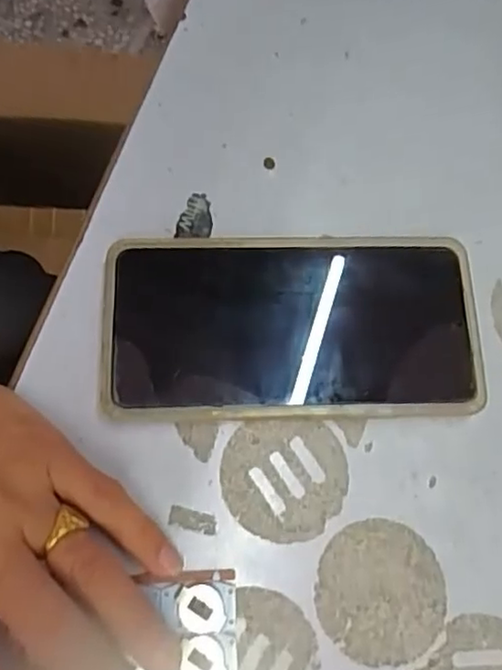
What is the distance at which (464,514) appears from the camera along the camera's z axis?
279mm

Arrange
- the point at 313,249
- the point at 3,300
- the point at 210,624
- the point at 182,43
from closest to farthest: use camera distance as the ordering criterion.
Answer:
the point at 210,624
the point at 313,249
the point at 182,43
the point at 3,300

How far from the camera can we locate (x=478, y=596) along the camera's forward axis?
0.891 feet

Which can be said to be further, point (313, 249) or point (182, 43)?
point (182, 43)

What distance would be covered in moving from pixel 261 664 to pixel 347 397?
0.365 ft

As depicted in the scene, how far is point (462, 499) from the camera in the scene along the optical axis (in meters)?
0.280

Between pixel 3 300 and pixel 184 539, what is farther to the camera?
pixel 3 300

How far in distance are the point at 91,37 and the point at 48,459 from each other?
119.6 cm

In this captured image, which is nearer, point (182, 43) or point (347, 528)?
point (347, 528)

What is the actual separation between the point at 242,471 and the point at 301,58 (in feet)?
0.725

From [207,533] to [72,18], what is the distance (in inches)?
49.35

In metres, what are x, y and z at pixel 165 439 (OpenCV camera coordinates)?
(-0.037, 0.045, 0.274)

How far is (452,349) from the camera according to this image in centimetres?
28.2

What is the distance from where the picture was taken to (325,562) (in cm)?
26.9

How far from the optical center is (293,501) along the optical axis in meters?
0.273

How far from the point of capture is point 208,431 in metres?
0.276

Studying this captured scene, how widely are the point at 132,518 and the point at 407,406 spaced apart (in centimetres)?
12.5

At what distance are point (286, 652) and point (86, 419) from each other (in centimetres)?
12.5

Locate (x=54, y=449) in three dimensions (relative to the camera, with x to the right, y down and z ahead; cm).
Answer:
(-7.9, 4.6, 25.1)

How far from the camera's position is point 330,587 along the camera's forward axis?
26.7cm

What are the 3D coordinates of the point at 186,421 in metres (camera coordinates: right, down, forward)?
(-0.029, 0.038, 0.275)

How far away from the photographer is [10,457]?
242 millimetres

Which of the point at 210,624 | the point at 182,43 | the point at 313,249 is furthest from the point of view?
the point at 182,43
